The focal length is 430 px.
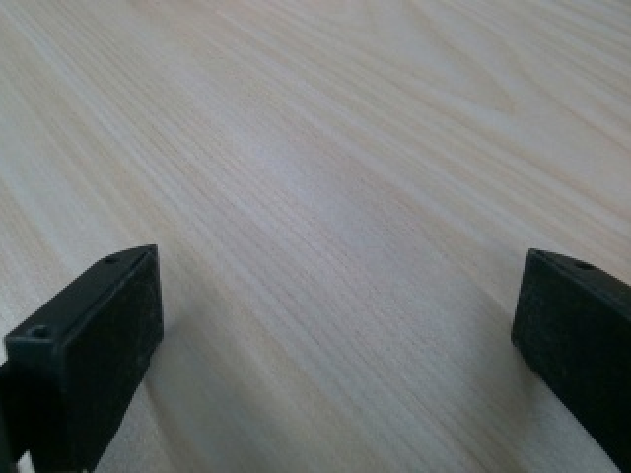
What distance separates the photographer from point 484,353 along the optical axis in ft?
0.336

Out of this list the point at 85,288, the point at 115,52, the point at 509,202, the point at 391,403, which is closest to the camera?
the point at 85,288

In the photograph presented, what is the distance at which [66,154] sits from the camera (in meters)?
0.124

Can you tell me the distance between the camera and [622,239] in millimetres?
119

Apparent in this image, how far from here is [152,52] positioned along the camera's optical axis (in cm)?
14.6

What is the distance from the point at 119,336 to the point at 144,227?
0.053 metres

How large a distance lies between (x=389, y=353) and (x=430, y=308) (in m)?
0.016

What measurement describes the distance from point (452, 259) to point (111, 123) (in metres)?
0.109

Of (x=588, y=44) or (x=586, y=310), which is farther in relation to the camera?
(x=588, y=44)

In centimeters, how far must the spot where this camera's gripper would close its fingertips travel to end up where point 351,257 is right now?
0.6

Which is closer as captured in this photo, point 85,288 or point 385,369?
point 85,288

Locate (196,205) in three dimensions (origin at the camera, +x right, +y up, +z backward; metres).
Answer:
(-0.033, 0.008, -0.118)

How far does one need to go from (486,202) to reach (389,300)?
42 millimetres

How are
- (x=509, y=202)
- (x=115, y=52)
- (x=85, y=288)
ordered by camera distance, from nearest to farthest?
(x=85, y=288) → (x=509, y=202) → (x=115, y=52)

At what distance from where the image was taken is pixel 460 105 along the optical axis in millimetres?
141

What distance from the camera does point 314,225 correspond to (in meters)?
0.117

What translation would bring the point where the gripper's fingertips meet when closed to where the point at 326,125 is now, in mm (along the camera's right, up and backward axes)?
(0, 41, -21)

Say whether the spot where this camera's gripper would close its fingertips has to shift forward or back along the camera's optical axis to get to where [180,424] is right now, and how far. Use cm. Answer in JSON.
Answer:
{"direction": "back", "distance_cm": 2.1}

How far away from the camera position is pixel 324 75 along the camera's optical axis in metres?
0.145

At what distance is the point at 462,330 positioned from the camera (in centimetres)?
10.5

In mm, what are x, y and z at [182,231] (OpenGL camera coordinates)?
(-36, 1, -114)

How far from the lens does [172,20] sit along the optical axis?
0.508ft

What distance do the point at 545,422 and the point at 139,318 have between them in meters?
0.088

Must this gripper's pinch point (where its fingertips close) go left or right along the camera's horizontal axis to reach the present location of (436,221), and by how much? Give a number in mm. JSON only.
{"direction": "right", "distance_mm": 30}

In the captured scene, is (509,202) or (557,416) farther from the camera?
(509,202)

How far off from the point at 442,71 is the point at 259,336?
108mm

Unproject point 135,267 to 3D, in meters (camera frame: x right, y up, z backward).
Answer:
(-0.031, -0.005, -0.071)
